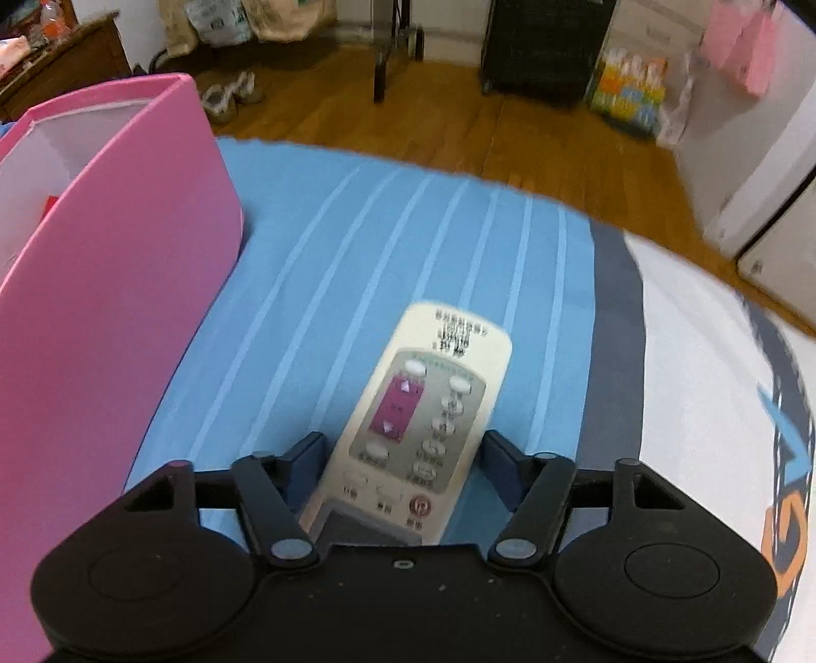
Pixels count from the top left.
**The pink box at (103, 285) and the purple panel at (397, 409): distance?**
They're about 13.9 cm apart.

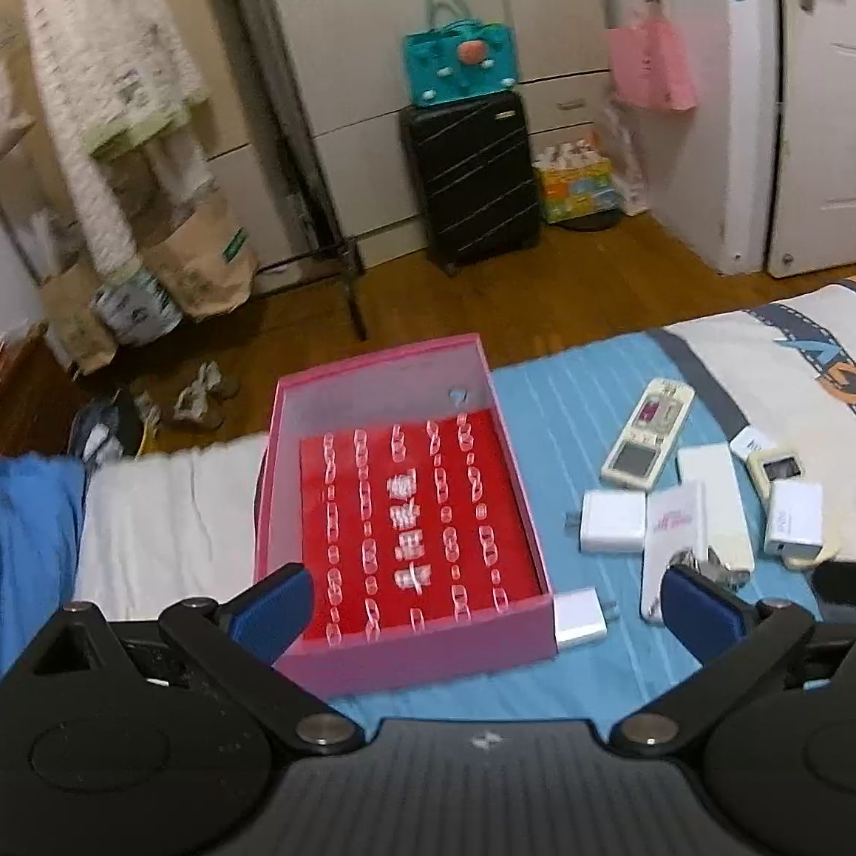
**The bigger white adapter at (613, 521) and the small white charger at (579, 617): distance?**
They're about 9.2 cm apart.

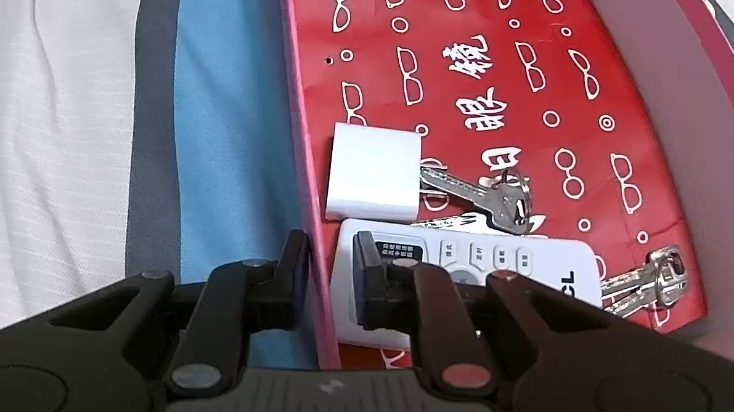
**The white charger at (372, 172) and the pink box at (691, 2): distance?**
They're about 20.1 cm apart.

